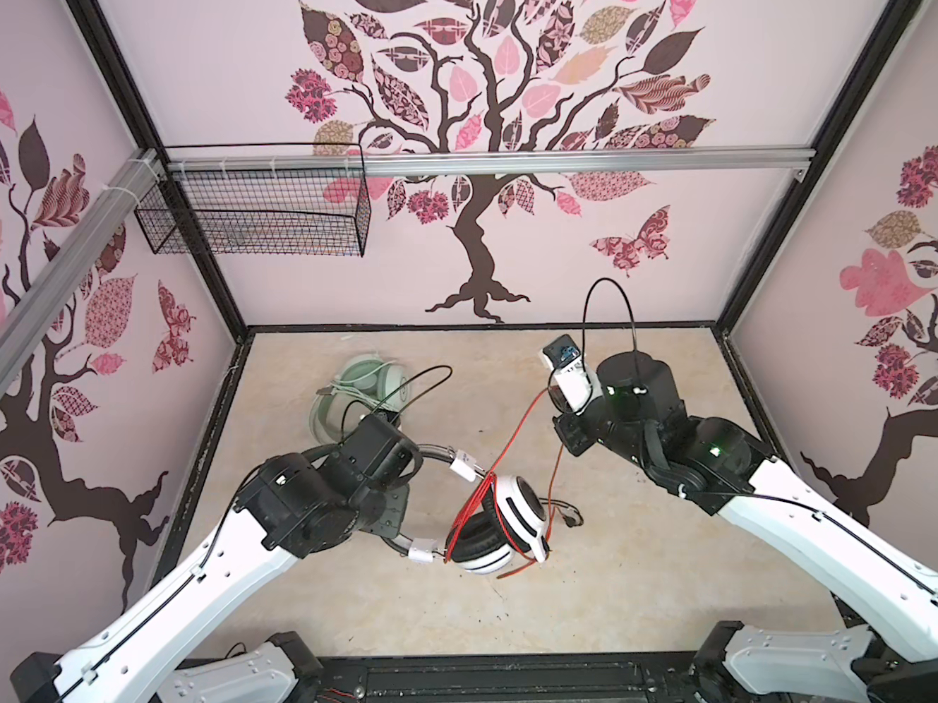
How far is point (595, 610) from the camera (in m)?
0.834
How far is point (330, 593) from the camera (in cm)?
85.5
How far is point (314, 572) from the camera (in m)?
0.885
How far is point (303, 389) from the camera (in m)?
1.119
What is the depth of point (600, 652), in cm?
80.4
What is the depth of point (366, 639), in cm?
80.8
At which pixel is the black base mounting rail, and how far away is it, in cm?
(412, 692), 76.9 cm
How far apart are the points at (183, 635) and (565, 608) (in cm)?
61.4
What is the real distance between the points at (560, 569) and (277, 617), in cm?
47.1
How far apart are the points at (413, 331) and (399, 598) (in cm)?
61.0
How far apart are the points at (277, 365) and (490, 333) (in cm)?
50.1
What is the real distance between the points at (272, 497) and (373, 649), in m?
0.479
